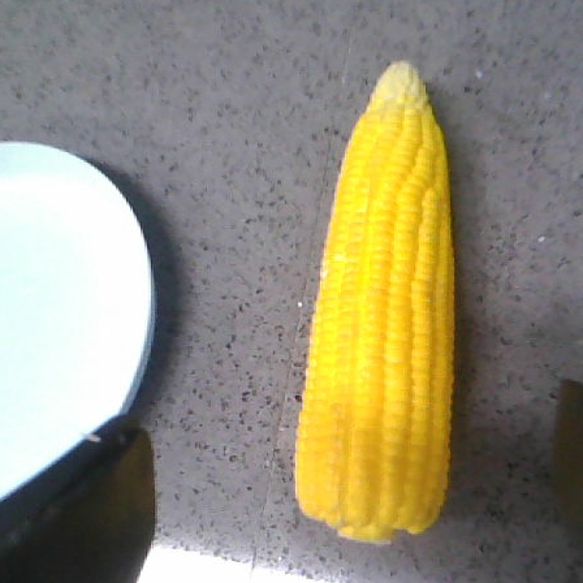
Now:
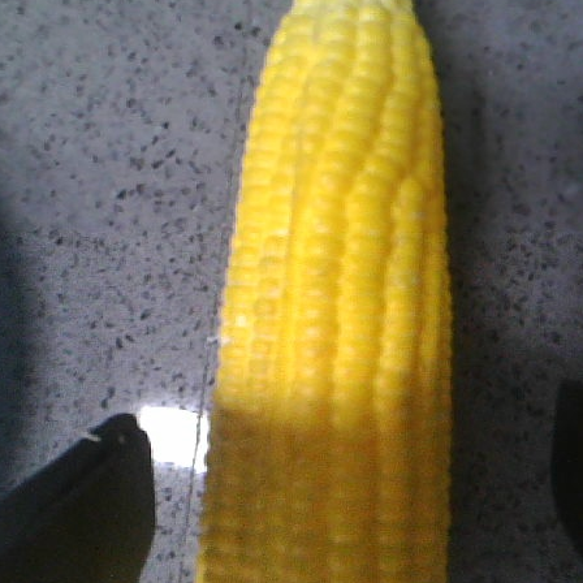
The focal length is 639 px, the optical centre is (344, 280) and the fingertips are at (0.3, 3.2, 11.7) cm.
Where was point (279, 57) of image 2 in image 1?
[360, 131]
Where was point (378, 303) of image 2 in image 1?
[414, 245]
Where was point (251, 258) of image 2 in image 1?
[344, 226]
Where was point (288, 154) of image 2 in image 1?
[366, 173]
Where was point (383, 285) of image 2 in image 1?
[417, 237]
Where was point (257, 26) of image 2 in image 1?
[337, 129]
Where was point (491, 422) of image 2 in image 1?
[478, 348]
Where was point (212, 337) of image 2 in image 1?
[301, 302]
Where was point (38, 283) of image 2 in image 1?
[189, 272]
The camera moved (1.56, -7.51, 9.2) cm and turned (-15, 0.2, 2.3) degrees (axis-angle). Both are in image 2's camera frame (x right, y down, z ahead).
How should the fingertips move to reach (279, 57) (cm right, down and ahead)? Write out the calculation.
In image 1: (360, 131)
Lens distortion: small
With the camera's turn undone = (360, 131) rotated by (15, -0.2, -2.3) degrees = (349, -62)
Disparity in y = -62 - 57 = -119 px
Pixels from centre = -62 - 280 = -342 px
Depth = (focal length · move down - pixels from centre · move ahead) / disparity = (639 · (-7.51) - (-342) · 9.2) / (-119) = (-4798.89 - (-3146.4)) / (-119) = -1652.49 / (-119) = 13.9 cm
Right of the camera = (x - centre x) · depth / focal length = (279 - 344) · 13.9 / 639 = -1.4 cm
Down from the camera = (y - centre y) · depth / focal length = (57 - 280) · 13.9 / 639 = -4.9 cm
Offset = (right, down, depth) - fingertips = (-1.4, -4.9, 13.9) - (0.3, 3.2, 11.7) = (-1.7, -8.1, 2.2) cm
Would closing now pinch that exact spot? no
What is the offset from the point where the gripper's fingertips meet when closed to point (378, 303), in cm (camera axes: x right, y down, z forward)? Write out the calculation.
In image 1: (414, 245)
Lens distortion: small
With the camera's turn undone = (414, 245) rotated by (15, -0.2, -2.3) degrees = (410, 68)
Disparity in y = 68 - 303 = -235 px
Pixels from centre = 68 - 280 = -212 px
Depth = (focal length · move down - pixels from centre · move ahead) / disparity = (639 · (-7.51) - (-212) · 9.2) / (-235) = (-4798.89 - (-1950.4)) / (-235) = -2848.49 / (-235) = 12.1 cm
Right of the camera = (x - centre x) · depth / focal length = (378 - 344) · 12.1 / 639 = 0.6 cm
Down from the camera = (y - centre y) · depth / focal length = (303 - 280) · 12.1 / 639 = 0.4 cm
Offset = (right, down, depth) - fingertips = (0.6, 0.4, 12.1) - (0.3, 3.2, 11.7) = (0.3, -2.8, 0.4) cm
Would closing now pinch that exact spot? no
